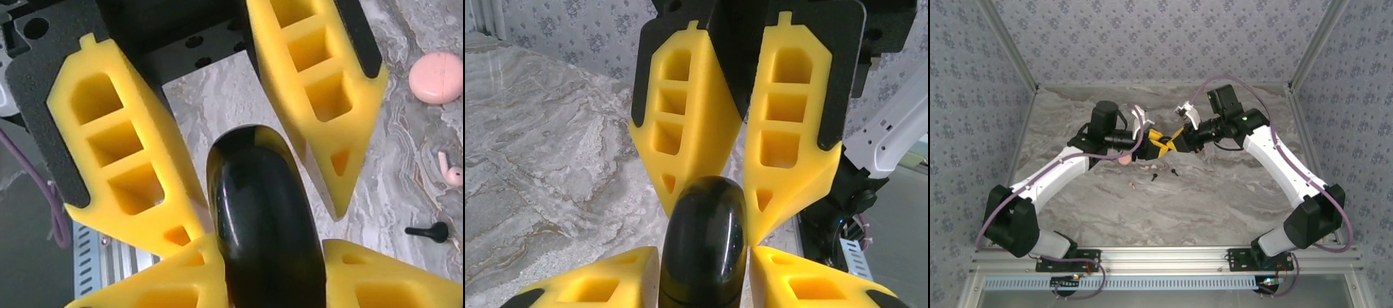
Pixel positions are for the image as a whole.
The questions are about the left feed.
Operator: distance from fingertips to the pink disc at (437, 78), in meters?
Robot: 0.309 m
